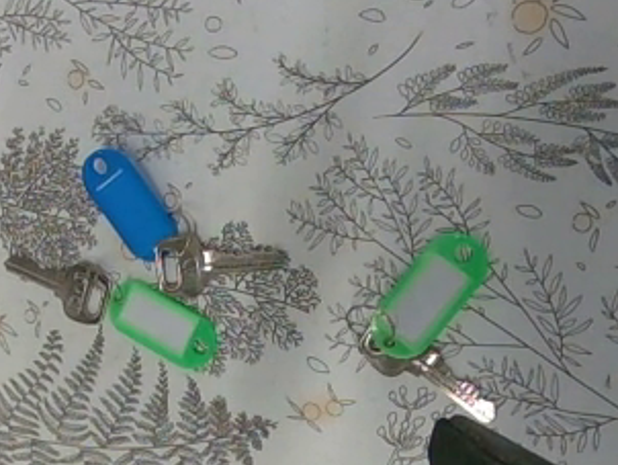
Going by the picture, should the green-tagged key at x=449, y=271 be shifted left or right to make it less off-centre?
left
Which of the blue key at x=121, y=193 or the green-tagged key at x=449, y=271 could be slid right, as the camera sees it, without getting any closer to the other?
the green-tagged key
